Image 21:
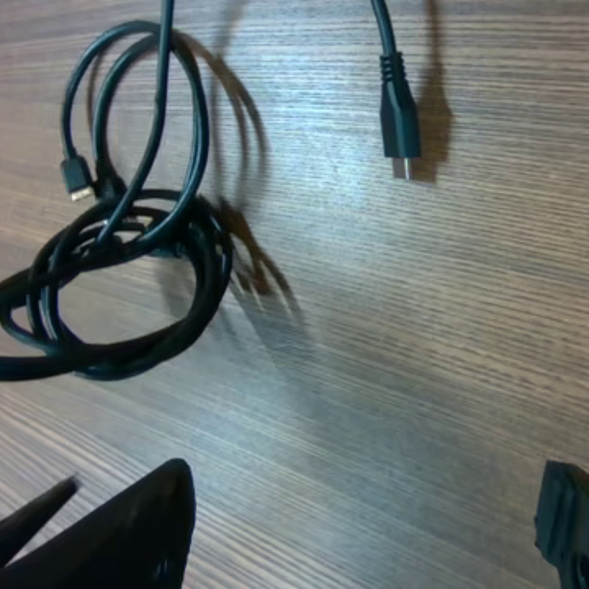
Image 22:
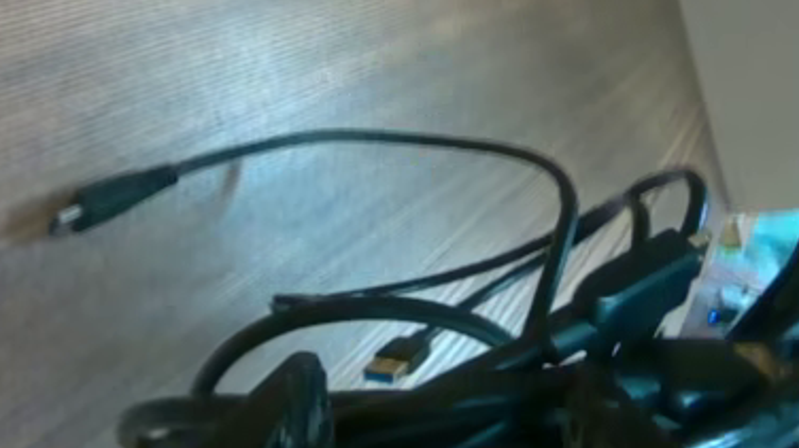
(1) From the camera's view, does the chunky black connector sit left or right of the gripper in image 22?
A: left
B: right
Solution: A
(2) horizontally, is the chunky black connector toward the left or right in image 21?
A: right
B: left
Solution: A
